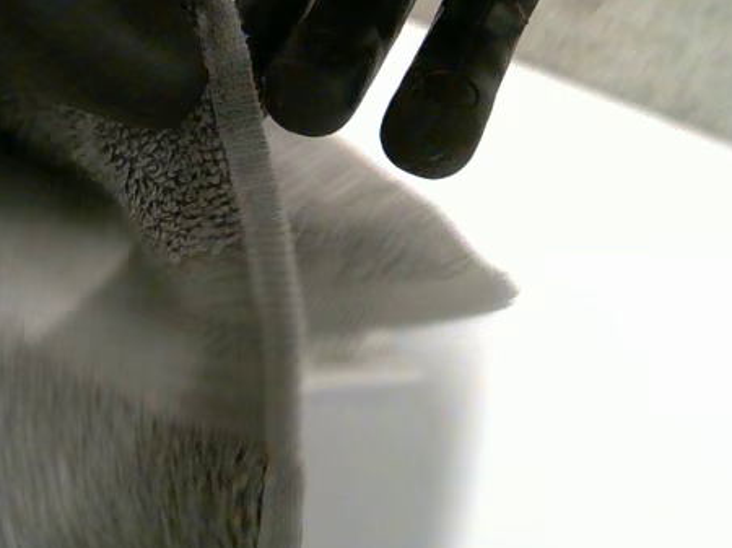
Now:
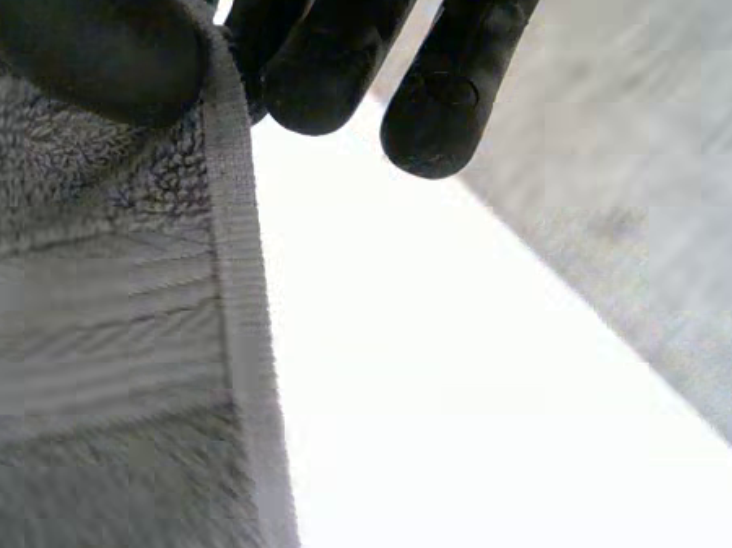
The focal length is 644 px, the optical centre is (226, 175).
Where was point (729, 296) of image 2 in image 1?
[728, 16]
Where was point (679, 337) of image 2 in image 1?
[694, 81]
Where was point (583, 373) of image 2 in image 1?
[612, 142]
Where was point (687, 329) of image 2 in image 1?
[699, 68]
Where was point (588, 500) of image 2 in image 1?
[666, 243]
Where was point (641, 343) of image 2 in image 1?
[660, 105]
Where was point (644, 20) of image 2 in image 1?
out of view
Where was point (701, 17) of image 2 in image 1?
out of view
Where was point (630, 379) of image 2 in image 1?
[662, 137]
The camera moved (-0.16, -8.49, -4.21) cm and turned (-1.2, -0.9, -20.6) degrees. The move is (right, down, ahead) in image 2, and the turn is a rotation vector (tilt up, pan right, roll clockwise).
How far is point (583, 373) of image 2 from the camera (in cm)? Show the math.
Match in image 1: (612, 142)
Lens distortion: small
Without the rotation = (612, 142) rotated by (1.2, 0.9, 20.6) degrees = (614, 269)
Shift in y = 269 − 373 = -104 px
Pixels from centre = 269 − 175 = 94 px
Depth = (focal length × move down − pixels from centre × move ahead) / shift = (644 × (-8.49) − 94 × (-4.21)) / (-104) = (-5467.56 − (-395.74)) / (-104) = -5071.82 / (-104) = 48.8 cm
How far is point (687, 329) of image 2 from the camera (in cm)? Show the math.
Match in image 1: (699, 68)
Lens distortion: small
Without the rotation = (699, 68) rotated by (1.2, 0.9, 20.6) degrees = (725, 231)
Shift in y = 231 − 329 = -98 px
Pixels from centre = 231 − 175 = 56 px
Depth = (focal length × move down − pixels from centre × move ahead) / shift = (644 × (-8.49) − 56 × (-4.21)) / (-98) = (-5467.56 − (-235.76)) / (-98) = -5231.8 / (-98) = 53.4 cm
